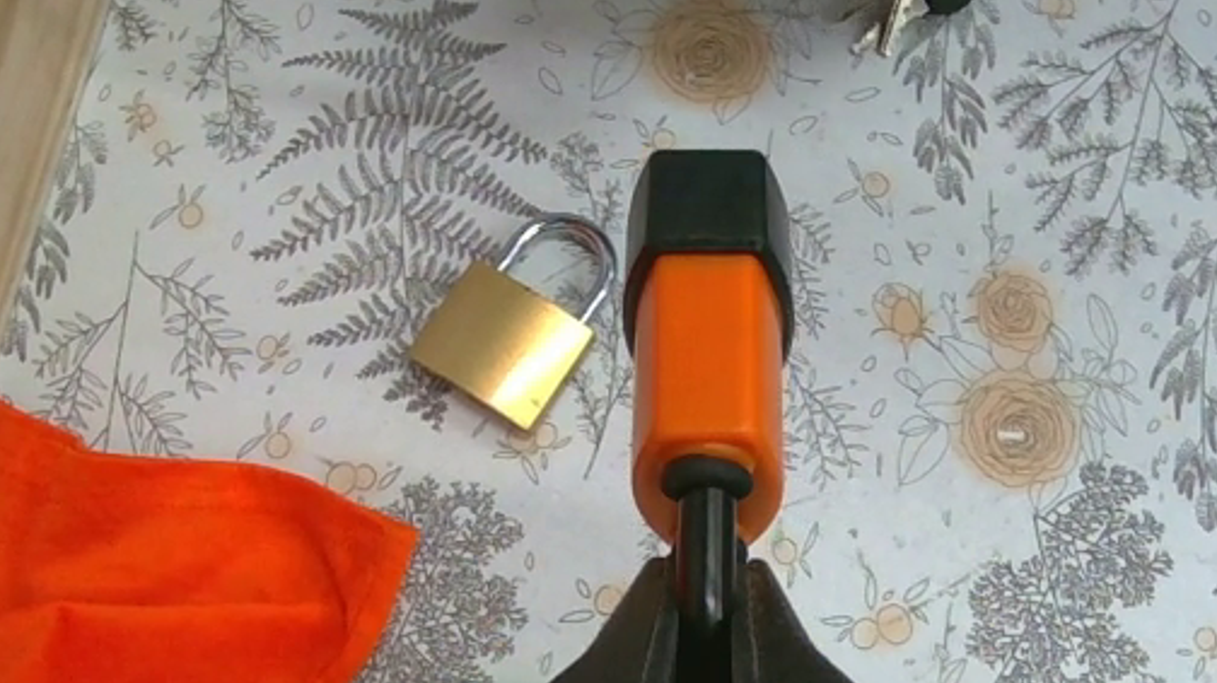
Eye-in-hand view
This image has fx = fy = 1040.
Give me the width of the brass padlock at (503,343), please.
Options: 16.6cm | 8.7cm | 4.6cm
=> 4.6cm
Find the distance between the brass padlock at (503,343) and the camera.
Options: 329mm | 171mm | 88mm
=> 329mm
